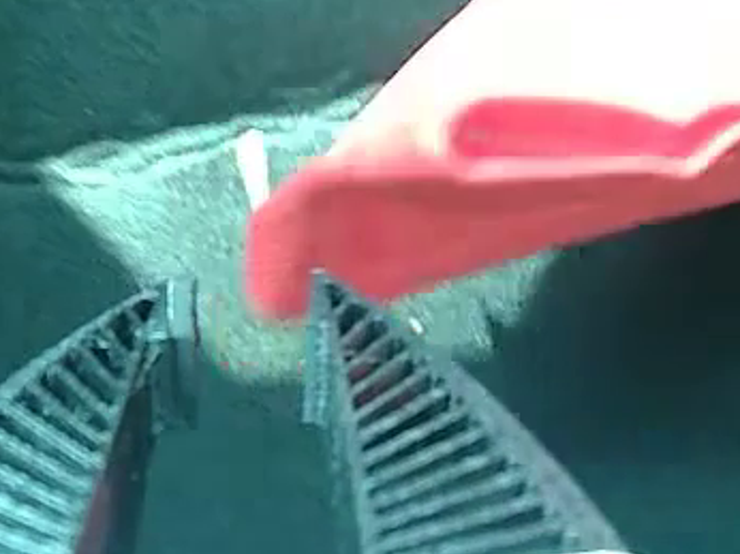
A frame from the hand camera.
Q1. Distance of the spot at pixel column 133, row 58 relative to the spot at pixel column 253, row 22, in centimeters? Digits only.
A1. 4

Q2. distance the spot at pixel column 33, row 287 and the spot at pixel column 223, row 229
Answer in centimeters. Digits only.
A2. 6

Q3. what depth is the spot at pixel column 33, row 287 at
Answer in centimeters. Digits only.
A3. 30

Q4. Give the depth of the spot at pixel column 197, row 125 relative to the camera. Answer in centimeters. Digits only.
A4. 29

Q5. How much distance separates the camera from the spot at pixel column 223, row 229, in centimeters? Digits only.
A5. 29

